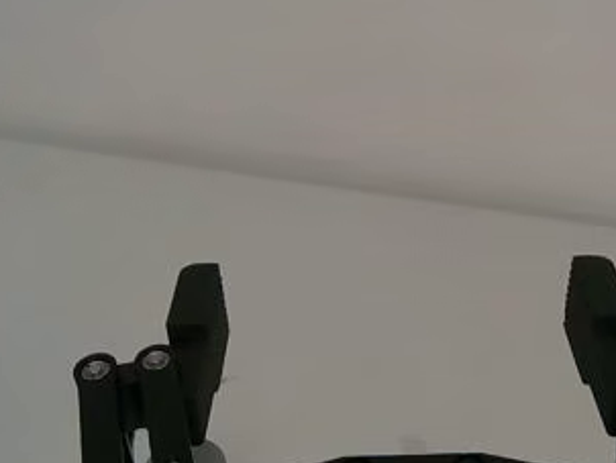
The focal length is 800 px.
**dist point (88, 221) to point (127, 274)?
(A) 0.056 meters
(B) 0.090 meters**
A

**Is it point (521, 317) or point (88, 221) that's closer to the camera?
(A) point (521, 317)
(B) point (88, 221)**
A

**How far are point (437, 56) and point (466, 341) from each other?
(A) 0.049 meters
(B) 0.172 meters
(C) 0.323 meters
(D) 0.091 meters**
B

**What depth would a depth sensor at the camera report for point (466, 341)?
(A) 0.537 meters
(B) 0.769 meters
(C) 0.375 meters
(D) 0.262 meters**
C

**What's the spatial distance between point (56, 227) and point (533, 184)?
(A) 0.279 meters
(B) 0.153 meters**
A

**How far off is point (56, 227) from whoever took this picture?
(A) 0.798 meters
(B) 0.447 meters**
B

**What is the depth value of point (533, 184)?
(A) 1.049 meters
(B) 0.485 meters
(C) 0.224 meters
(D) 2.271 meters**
B

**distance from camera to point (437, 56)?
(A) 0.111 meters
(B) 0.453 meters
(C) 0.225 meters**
B

